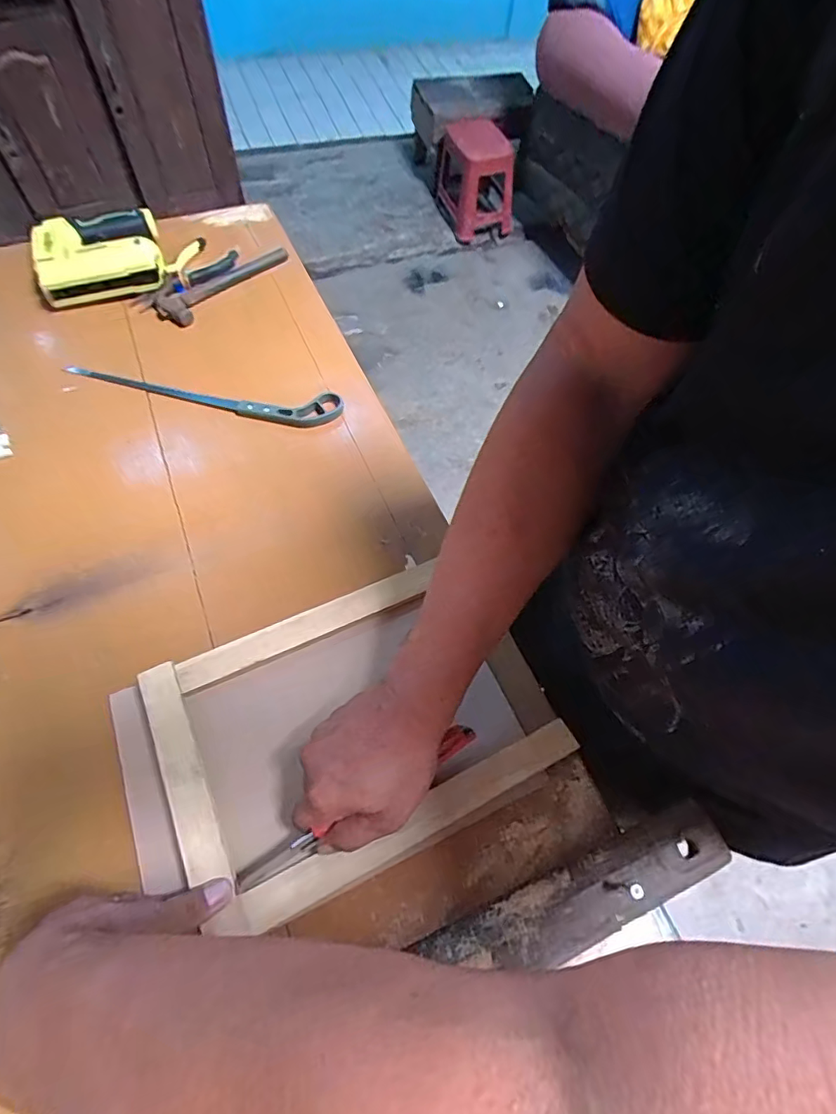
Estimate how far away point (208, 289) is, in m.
0.707
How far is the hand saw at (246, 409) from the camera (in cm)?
60.7
